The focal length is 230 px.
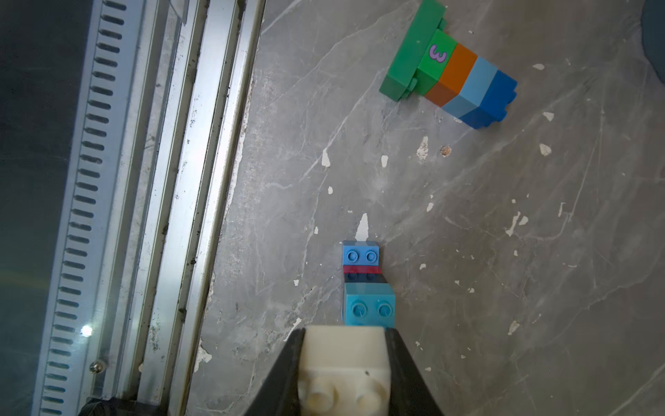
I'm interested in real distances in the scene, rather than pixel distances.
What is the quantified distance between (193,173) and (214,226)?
1.90 inches

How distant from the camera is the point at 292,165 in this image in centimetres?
21.8

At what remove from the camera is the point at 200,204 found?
8.48 inches

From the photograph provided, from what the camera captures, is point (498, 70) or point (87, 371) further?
point (87, 371)

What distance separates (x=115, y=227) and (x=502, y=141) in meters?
0.367

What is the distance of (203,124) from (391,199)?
0.184 metres

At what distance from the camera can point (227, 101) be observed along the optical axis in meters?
0.212

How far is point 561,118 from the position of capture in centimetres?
22.7

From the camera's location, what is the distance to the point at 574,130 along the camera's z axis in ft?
0.751

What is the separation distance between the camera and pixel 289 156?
0.217m

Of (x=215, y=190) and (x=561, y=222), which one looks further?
(x=561, y=222)

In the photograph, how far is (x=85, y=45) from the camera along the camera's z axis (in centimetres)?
19.9

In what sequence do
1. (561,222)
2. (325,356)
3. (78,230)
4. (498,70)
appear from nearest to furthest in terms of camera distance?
(325,356)
(498,70)
(78,230)
(561,222)

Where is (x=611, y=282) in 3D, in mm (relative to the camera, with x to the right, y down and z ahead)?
(283, 71, 244)

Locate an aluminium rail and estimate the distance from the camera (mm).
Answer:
[201,180], 213 mm

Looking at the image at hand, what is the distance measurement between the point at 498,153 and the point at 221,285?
292 millimetres

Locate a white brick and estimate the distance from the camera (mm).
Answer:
(345, 364), 73 mm

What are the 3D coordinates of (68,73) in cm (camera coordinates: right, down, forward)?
(-23.2, -10.8, 20.0)

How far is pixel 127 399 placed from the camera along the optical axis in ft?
0.714
